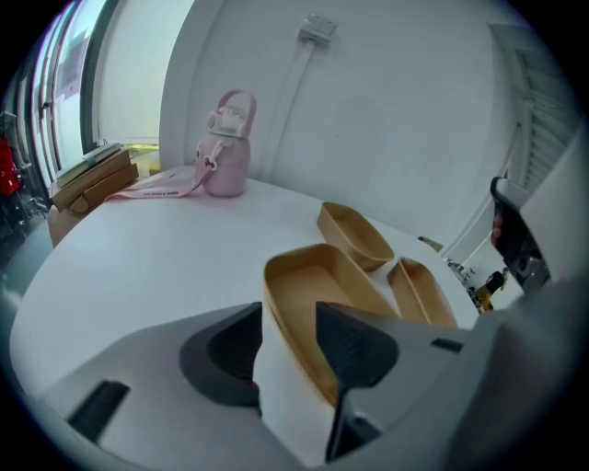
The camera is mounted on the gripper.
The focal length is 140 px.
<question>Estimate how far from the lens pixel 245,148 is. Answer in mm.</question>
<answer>About 226 mm.</answer>
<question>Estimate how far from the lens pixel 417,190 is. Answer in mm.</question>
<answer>About 520 mm.</answer>
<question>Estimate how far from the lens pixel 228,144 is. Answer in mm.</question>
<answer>About 200 mm.</answer>
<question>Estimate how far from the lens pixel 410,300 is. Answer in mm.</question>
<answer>About 165 mm.</answer>
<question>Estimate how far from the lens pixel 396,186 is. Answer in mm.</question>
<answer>About 494 mm.</answer>
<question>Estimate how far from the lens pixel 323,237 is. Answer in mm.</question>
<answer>About 273 mm.</answer>
